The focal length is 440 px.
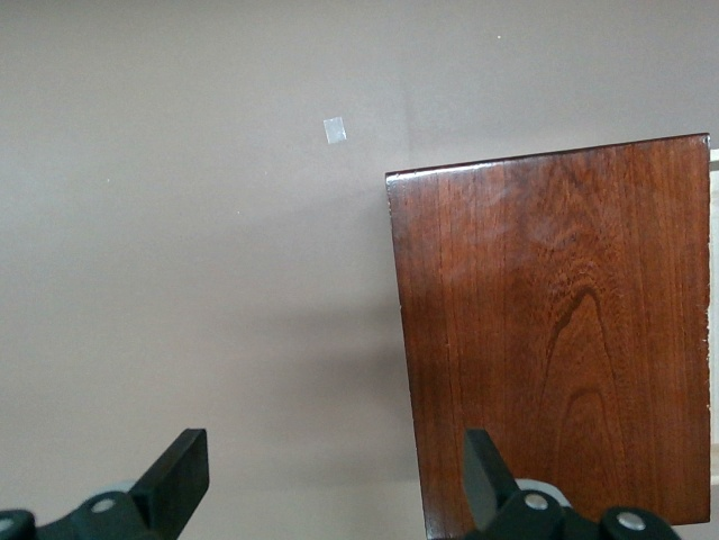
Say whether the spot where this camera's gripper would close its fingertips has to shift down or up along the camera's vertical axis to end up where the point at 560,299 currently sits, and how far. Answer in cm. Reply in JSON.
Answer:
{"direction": "up", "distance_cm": 4.1}

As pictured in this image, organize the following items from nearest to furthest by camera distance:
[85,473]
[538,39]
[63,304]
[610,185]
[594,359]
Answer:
[610,185] → [594,359] → [538,39] → [63,304] → [85,473]

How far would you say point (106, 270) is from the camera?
603mm

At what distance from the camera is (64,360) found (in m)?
0.630

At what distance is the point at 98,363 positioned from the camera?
2.057 feet

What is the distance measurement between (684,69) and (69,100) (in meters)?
0.775

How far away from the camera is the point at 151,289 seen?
1.981ft

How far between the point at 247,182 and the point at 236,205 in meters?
0.033

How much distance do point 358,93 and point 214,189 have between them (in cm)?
22.6

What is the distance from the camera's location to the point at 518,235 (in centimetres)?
35.8

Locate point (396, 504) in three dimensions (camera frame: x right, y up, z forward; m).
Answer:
(0.048, -0.337, 0.636)

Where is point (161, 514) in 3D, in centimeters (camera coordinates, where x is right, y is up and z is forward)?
(-5.5, -6.6, 11.8)

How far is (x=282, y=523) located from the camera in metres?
0.652

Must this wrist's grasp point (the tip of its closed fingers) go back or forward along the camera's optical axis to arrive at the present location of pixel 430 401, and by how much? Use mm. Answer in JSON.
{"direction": "forward", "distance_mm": 221}

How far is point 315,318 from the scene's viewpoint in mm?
597

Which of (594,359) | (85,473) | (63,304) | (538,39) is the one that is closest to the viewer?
(594,359)

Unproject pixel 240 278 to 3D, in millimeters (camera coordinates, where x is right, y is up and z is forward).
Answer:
(-166, -5, 593)

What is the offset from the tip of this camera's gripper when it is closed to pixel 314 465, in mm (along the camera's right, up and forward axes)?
(-61, -215, 469)

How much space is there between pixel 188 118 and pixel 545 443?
55.5 centimetres

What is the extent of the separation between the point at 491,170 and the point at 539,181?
4.0 cm

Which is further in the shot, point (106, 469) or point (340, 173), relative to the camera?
point (106, 469)

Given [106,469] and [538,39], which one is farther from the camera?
[106,469]

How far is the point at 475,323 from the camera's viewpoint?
37.2cm

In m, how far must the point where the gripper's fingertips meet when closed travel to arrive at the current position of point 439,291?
0.224

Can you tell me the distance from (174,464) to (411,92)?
0.515 meters

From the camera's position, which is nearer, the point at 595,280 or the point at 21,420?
the point at 595,280

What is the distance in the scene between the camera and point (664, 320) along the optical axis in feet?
1.192
